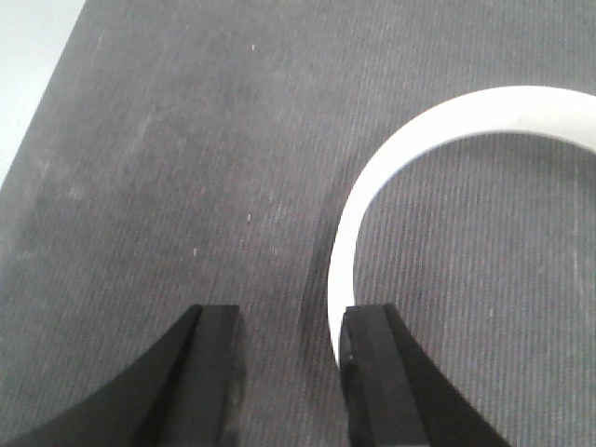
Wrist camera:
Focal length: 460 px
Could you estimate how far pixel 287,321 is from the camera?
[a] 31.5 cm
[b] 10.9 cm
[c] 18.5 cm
c

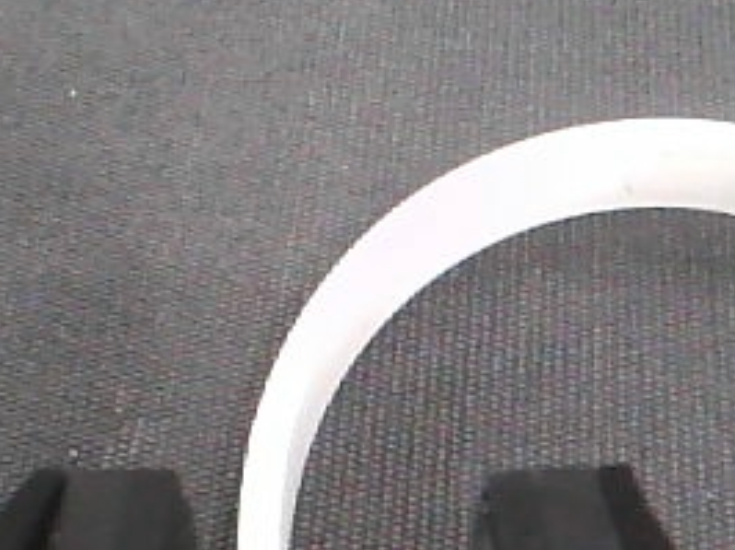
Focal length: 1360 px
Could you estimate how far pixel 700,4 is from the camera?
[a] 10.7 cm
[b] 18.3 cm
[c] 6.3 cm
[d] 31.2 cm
d

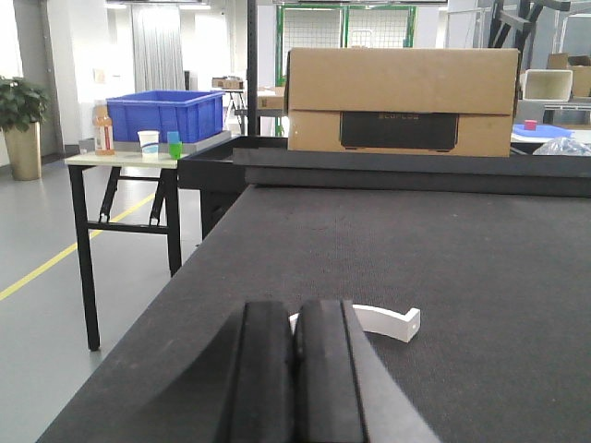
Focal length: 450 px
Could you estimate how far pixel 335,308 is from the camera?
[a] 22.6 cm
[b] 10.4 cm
b

